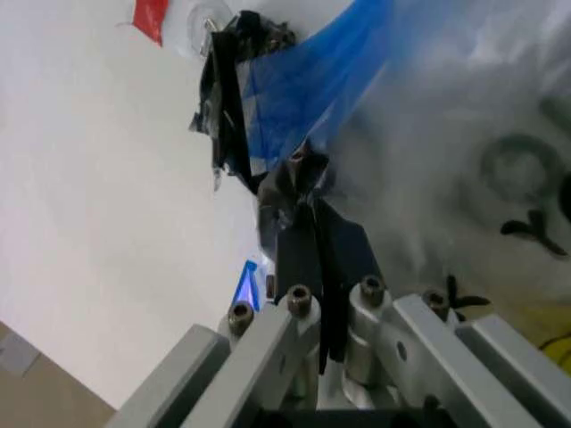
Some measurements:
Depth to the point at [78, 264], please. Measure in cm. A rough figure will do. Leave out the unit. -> 43
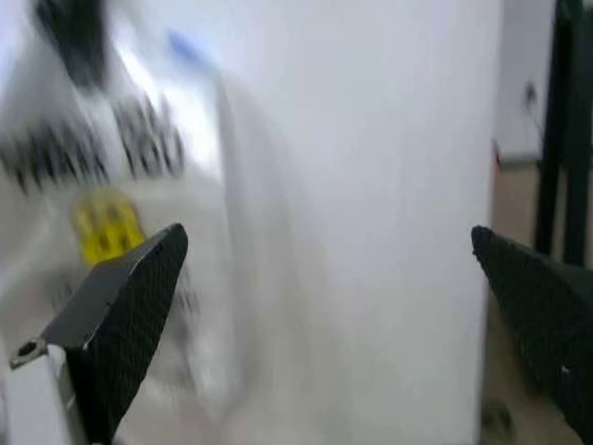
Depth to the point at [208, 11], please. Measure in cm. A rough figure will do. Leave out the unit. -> 41
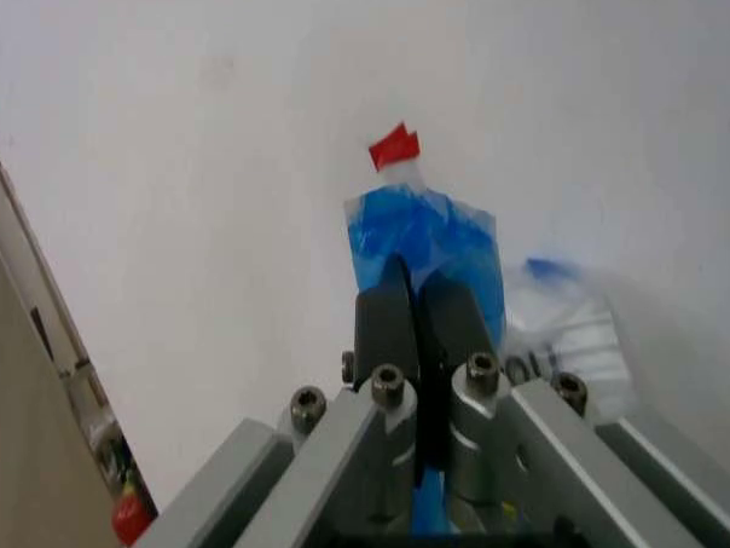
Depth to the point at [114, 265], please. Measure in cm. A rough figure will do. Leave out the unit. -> 73
